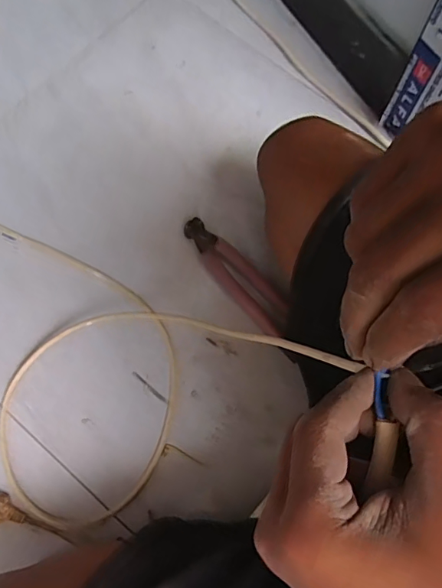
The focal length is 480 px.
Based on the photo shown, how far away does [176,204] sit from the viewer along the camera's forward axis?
666 mm

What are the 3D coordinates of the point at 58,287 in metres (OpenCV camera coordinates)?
(-0.207, -0.004, 0.604)

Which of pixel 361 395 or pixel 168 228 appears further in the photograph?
pixel 168 228

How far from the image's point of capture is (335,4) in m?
0.70

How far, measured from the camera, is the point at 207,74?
74.0 cm

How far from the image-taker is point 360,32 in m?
0.68

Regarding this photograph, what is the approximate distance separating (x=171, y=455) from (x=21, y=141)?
482mm

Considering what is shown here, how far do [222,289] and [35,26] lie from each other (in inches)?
19.93

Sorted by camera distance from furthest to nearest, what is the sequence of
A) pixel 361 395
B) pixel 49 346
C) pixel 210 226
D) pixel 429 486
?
pixel 210 226, pixel 49 346, pixel 361 395, pixel 429 486

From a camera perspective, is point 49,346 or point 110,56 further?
point 110,56

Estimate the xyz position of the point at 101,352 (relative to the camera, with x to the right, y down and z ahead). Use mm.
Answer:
(-145, 74, 569)

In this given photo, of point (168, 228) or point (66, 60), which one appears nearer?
point (168, 228)

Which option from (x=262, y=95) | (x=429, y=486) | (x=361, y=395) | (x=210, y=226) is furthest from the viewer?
(x=262, y=95)

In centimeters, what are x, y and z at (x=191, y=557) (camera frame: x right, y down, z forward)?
(-2.5, 22.2, 37.2)

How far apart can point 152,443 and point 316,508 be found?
1.312 ft

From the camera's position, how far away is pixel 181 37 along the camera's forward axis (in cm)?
76.2

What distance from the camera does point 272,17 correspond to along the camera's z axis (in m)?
0.78

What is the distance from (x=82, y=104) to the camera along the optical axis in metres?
0.72

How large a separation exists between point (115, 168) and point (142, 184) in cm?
4.5

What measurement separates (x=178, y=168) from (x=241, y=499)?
1.446ft

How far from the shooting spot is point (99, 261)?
2.030 ft

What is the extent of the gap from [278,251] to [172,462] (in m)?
0.27

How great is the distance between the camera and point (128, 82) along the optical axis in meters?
0.73
